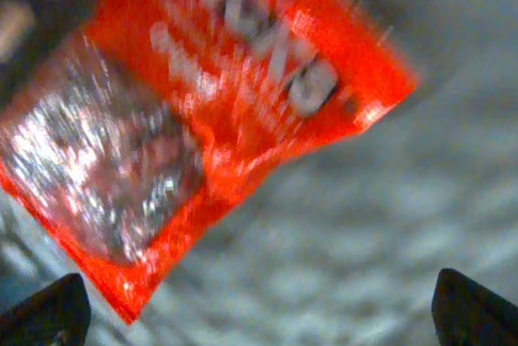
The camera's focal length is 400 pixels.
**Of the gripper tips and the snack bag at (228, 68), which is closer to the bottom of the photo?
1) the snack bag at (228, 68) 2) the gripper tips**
2) the gripper tips

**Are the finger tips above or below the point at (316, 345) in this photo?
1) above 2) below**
1) above

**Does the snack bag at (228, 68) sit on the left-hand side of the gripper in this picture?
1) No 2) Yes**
2) Yes

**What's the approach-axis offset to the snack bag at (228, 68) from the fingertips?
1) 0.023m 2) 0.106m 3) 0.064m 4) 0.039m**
3) 0.064m

